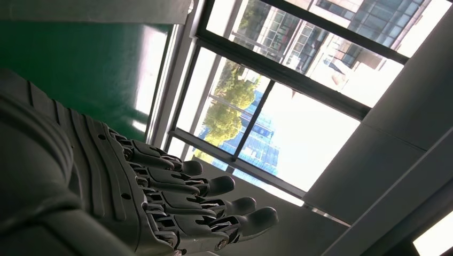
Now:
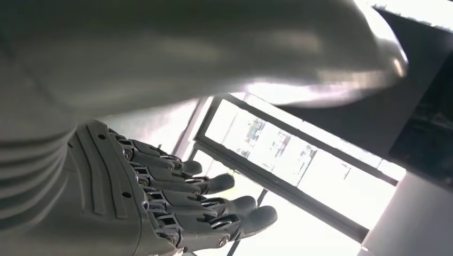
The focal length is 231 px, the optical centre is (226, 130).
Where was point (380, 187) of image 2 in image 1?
[388, 67]
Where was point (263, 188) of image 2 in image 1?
[270, 79]
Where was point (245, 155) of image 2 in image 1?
[250, 47]
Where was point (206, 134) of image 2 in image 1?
[207, 28]
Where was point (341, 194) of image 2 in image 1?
[347, 78]
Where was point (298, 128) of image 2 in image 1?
[306, 10]
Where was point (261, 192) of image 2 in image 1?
[267, 85]
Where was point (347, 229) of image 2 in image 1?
[350, 109]
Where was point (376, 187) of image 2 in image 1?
[383, 67]
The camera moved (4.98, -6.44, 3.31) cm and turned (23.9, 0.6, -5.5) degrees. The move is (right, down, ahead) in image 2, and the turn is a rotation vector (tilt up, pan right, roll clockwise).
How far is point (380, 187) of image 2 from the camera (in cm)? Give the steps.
In image 1: (388, 67)
Lens distortion: small
Without the rotation = (388, 67) rotated by (-23.9, -0.6, 5.5) degrees = (383, 181)
Shift in y = 181 − 187 = -6 px, too small to triangulate
Estimated depth ≈ 199.1 cm
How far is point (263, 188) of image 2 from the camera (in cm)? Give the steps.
In image 1: (270, 79)
Lens distortion: small
Without the rotation = (270, 79) rotated by (-23.9, -0.6, 5.5) degrees = (267, 181)
Shift in y = 181 − 188 = -7 px, too small to triangulate
Estimated depth ≈ 221.7 cm
